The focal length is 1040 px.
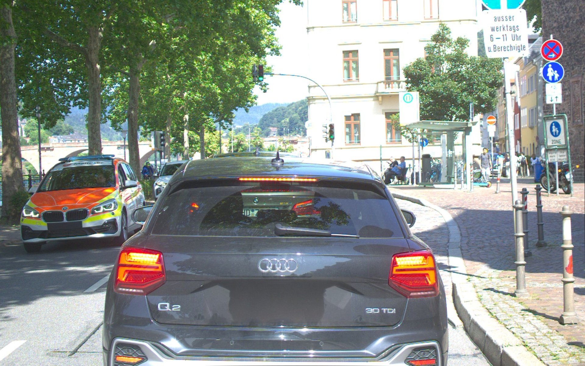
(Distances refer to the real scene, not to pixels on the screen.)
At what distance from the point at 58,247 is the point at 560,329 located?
13.1m

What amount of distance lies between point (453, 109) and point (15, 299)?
109ft

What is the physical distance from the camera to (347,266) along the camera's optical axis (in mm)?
4886

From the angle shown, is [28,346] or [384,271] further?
[28,346]

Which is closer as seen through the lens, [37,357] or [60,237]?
[37,357]

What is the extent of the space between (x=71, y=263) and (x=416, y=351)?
11.7m

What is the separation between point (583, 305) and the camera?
9.14 m

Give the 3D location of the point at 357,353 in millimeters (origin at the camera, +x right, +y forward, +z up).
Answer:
(315, 4885, -807)

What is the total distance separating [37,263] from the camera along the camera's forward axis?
635 inches

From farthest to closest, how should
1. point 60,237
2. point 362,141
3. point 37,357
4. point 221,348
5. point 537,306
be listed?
point 362,141
point 60,237
point 537,306
point 37,357
point 221,348

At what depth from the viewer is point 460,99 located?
43.0 metres

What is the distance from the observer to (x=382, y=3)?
68.6 m

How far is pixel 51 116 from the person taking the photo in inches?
1920

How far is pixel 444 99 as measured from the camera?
4302 cm

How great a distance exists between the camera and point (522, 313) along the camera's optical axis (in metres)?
8.85

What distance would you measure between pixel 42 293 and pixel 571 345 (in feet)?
21.9

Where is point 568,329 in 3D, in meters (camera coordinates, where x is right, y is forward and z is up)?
(2.12, 7.96, -1.14)

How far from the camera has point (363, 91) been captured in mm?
68825

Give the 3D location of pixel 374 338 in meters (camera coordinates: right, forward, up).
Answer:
(0.39, 4.91, -0.74)

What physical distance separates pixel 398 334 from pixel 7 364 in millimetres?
3937

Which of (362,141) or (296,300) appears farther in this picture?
(362,141)

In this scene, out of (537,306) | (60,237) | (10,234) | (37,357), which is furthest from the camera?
(10,234)

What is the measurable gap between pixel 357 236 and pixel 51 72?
45020 millimetres
